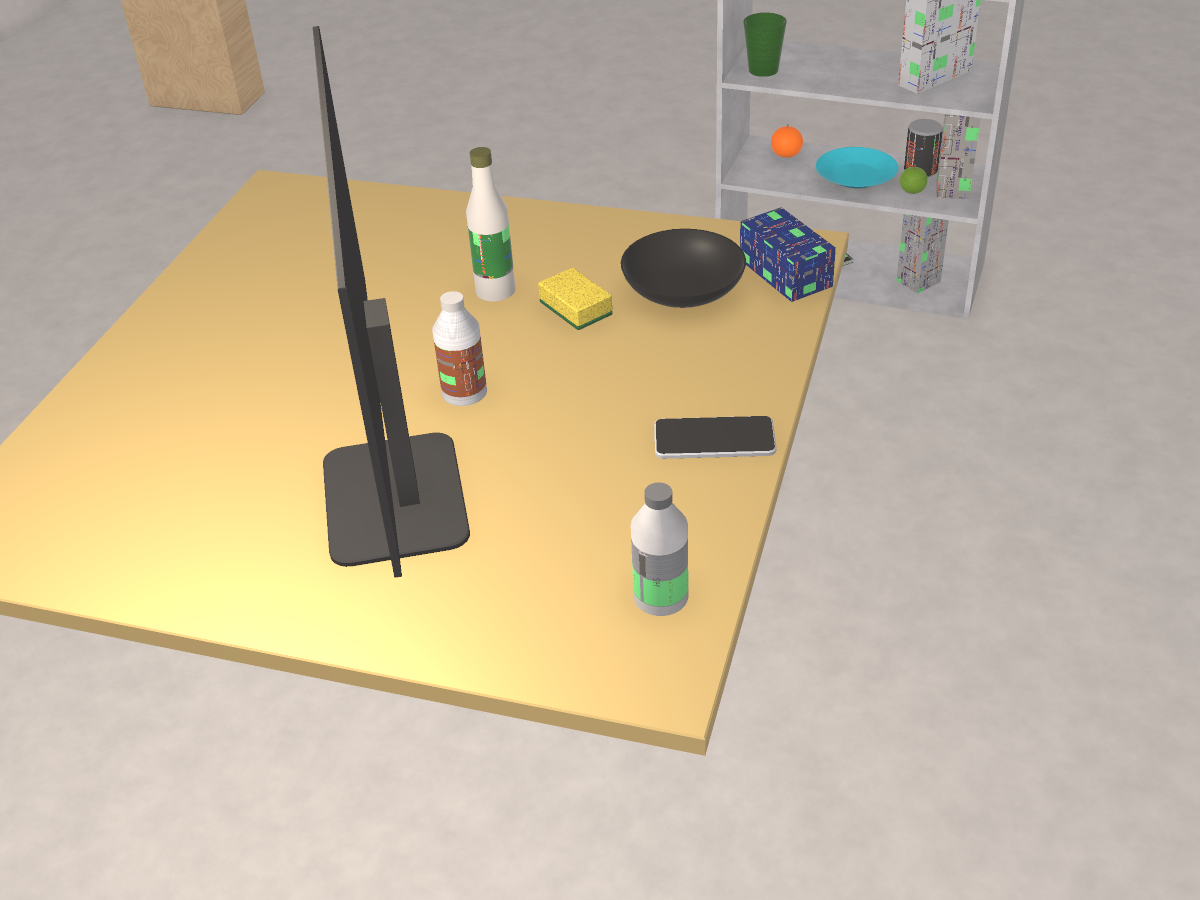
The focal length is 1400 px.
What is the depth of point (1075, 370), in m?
2.98
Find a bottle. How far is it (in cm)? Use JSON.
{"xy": [489, 232], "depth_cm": 201.7}
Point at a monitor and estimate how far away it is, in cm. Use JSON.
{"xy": [349, 467], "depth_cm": 179.9}
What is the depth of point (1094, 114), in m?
3.84
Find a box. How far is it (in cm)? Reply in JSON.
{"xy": [787, 254], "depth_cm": 202.8}
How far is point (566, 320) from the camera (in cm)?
204.0
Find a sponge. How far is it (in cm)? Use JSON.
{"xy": [575, 298], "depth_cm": 202.7}
